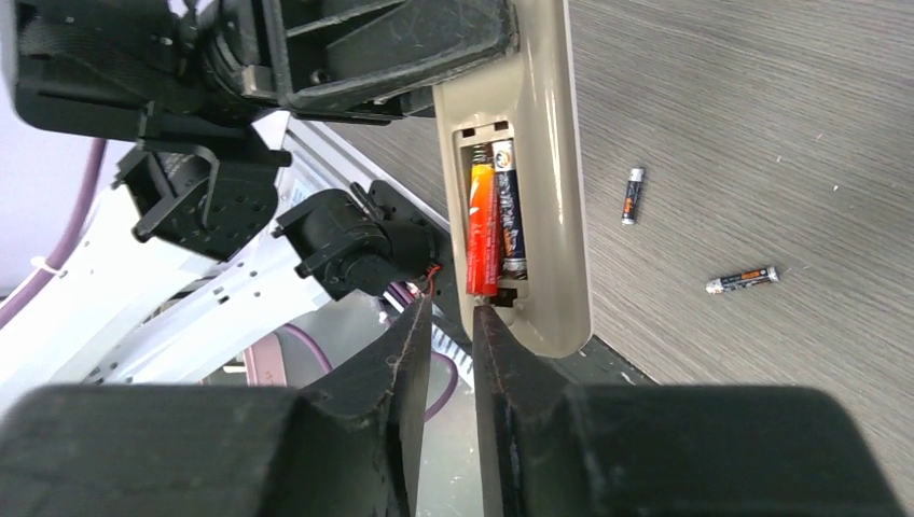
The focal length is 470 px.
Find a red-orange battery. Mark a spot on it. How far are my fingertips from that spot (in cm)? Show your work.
Where the fingertips would meet: pixel (450, 313), depth: about 14.9 cm
Red-orange battery: pixel (484, 250), depth: about 15.5 cm
Forward = object depth - fingertip depth = 15.5 - 14.9 = 0.6 cm
Right of the fingertips: about 1.1 cm
Down from the fingertips: about -2.0 cm
Straight-line distance = sqrt(forward^2 + right^2 + down^2) = sqrt(0.6^2 + 1.1^2 + (-2.0)^2) = 2.4 cm
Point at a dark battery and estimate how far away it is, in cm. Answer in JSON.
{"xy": [763, 275], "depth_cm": 29.4}
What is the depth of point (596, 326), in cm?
37.9
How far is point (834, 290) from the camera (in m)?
0.277
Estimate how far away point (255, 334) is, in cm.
38.0
